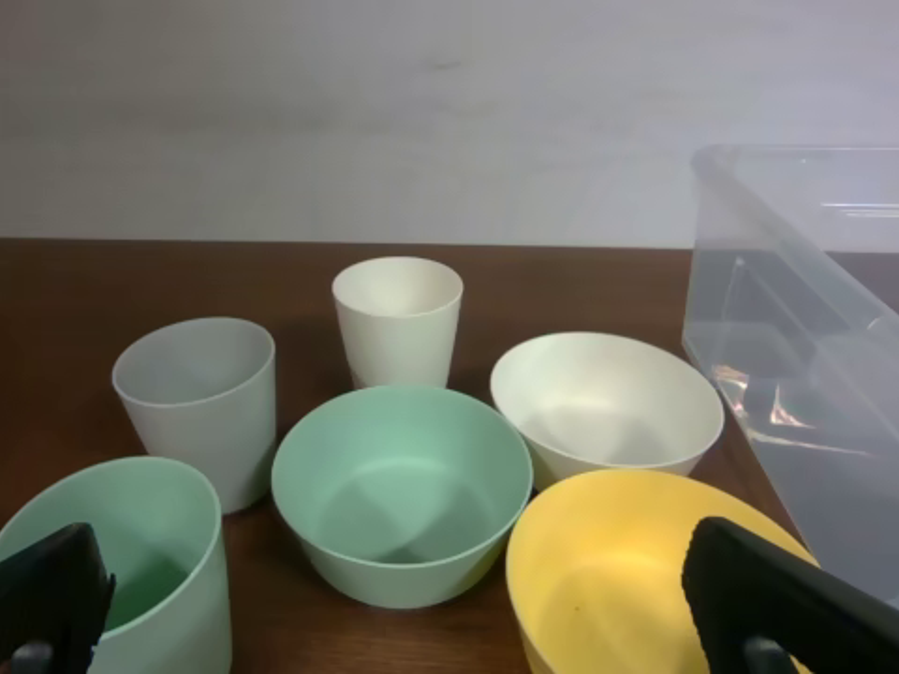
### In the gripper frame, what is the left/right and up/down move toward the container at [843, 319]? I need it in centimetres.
Right: 17.0 centimetres; down: 2.3 centimetres

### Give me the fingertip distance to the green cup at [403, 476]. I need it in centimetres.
About 24.0 centimetres

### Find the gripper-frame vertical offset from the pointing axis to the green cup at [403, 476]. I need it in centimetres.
Down: 14.1 centimetres

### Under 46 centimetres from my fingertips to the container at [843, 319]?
Yes

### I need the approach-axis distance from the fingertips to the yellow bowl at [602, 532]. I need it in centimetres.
About 14.0 centimetres

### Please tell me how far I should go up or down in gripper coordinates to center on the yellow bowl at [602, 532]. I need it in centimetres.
Down: 13.0 centimetres

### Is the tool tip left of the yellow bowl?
Yes

